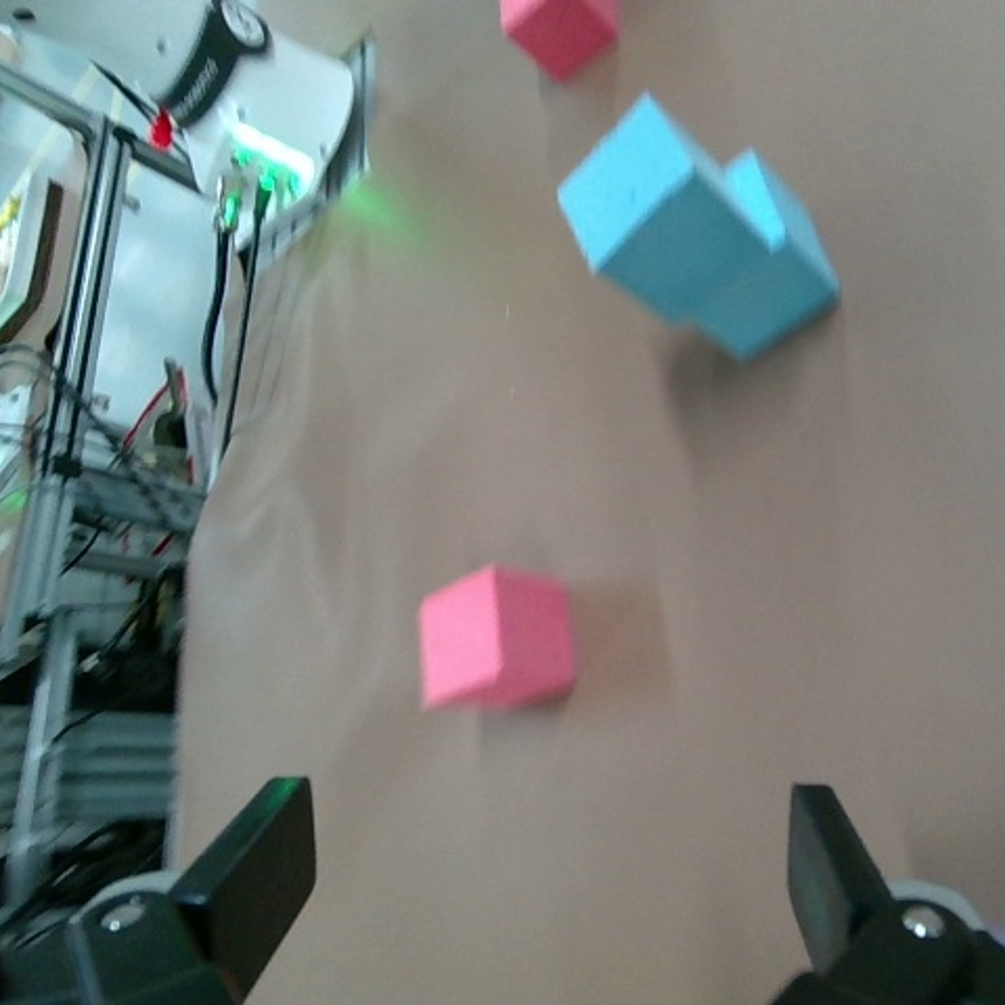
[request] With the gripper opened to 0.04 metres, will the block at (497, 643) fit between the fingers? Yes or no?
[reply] No
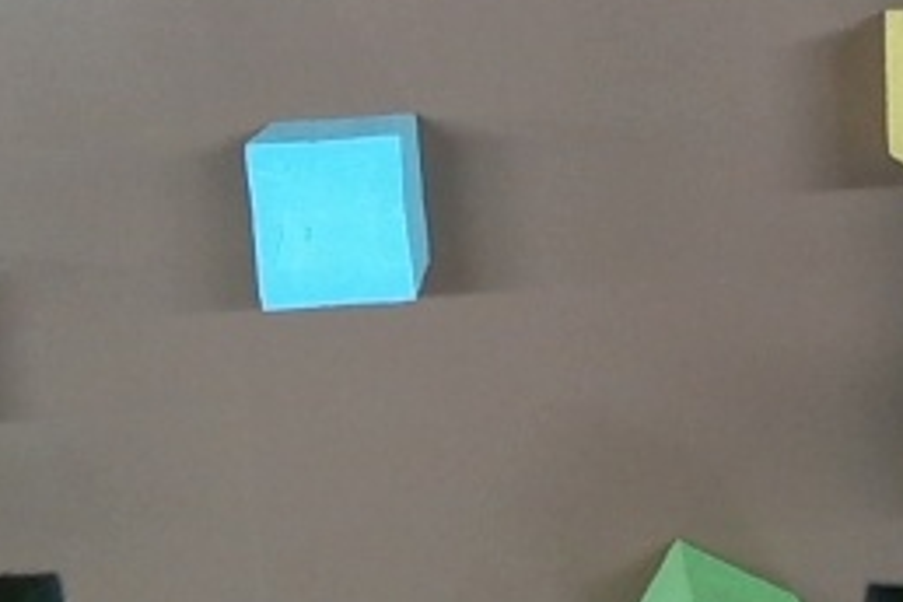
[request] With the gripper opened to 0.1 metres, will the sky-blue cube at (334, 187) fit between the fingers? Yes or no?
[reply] Yes
